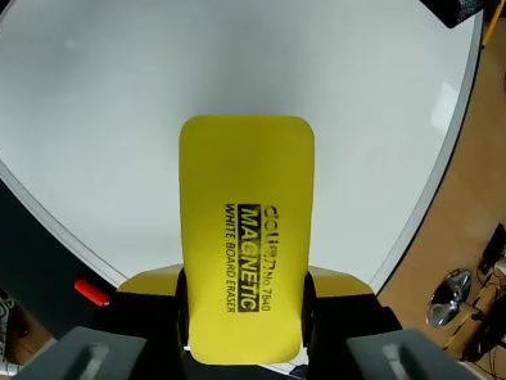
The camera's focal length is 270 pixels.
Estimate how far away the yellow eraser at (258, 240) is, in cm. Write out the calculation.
Real size ≈ 4.6 cm
Edge pixels: (181, 240), (310, 240)
Size in pixels = 310 − 181 = 129 px
Depth = focal length × real size / size in pixels = 270 × 4.6 / 129 = 9.6 cm
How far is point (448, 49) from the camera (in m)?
0.25
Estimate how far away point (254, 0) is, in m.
0.24
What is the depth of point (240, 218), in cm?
8.9
